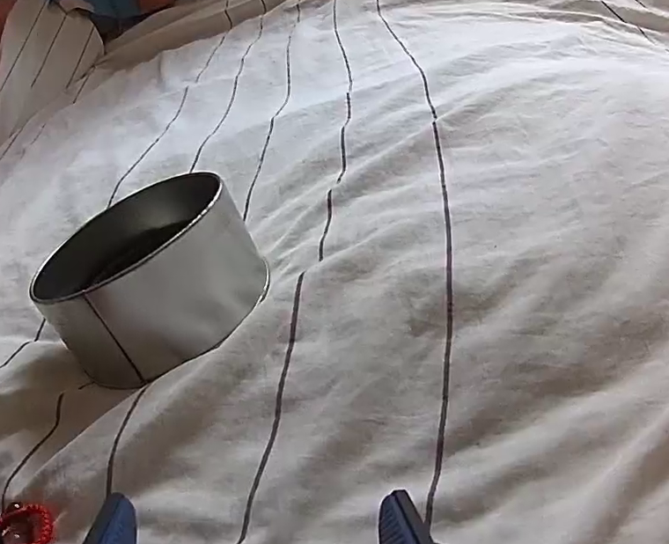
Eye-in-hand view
**Question:** Between the spot at 494,346 and the spot at 83,370, which is nearer the lens? Answer in JSON.
**Answer:** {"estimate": "spot at 494,346"}

**Question:** What is the Euclidean distance between the spot at 121,142 and the spot at 547,9? Use cm. A rough figure will do. Answer in JSON.
**Answer:** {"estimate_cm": 45}

**Question:** Based on this photo, what's the distance between the tin at pixel 159,312 and the spot at 635,62? Use cm. A rough figure will do. Answer in JSON.
**Answer:** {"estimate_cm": 39}

